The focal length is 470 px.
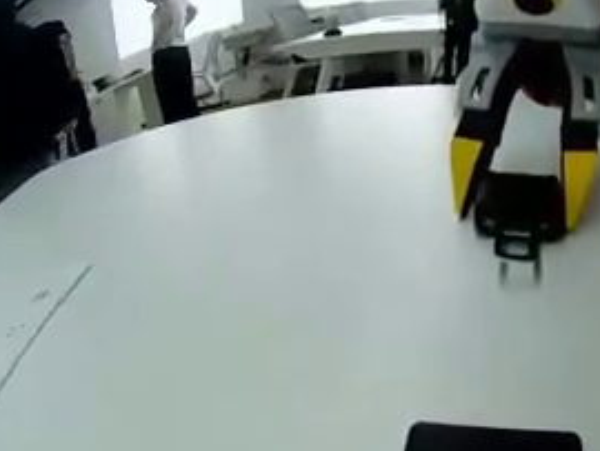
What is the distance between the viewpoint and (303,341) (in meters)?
0.208

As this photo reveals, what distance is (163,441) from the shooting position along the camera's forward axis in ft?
0.586

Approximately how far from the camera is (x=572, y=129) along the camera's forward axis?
238 mm

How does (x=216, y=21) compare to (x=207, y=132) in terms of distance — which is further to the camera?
(x=216, y=21)

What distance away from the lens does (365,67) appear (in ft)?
7.593

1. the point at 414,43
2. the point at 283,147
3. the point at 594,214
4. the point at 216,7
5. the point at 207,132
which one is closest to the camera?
the point at 594,214

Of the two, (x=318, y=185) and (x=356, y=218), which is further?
(x=318, y=185)

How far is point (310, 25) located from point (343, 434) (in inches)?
109.54

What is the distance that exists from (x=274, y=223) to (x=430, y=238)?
111mm

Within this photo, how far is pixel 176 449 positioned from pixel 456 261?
165 millimetres

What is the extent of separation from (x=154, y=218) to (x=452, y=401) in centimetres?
31.4

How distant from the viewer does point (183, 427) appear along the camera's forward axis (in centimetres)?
18.2

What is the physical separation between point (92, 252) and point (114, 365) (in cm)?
17.7

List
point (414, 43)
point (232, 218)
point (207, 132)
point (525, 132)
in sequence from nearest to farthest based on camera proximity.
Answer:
point (232, 218) < point (525, 132) < point (207, 132) < point (414, 43)

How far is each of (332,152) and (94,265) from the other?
22.6cm

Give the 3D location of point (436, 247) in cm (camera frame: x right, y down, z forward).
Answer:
(7.5, 1.2, 25.2)

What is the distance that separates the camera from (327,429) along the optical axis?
0.528 feet

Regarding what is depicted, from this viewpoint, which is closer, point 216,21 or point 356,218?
point 356,218

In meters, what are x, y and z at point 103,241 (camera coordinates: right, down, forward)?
(-0.177, 0.001, 0.398)

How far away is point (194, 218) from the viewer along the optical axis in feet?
1.220

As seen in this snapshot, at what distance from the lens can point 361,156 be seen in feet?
1.336

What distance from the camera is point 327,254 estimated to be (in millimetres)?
270

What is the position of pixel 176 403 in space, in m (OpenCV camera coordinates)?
(-0.059, 0.072, 0.196)
